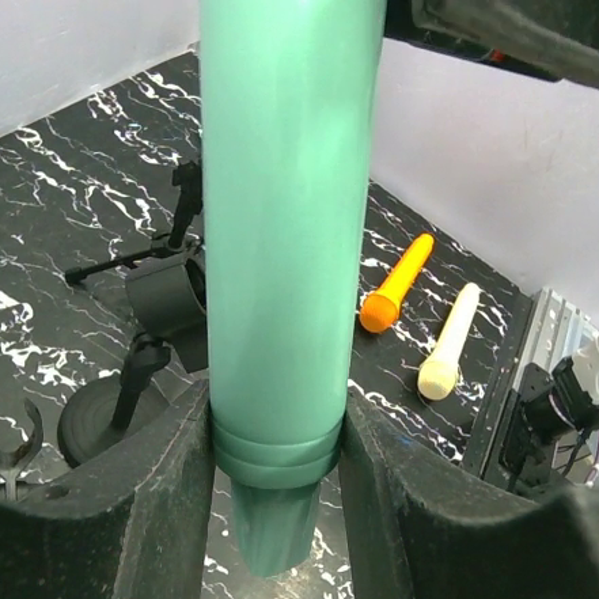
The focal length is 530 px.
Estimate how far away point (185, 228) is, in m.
0.534
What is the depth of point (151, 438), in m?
0.101
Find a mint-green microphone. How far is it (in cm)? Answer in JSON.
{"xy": [288, 67], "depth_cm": 8.8}
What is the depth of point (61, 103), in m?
0.727
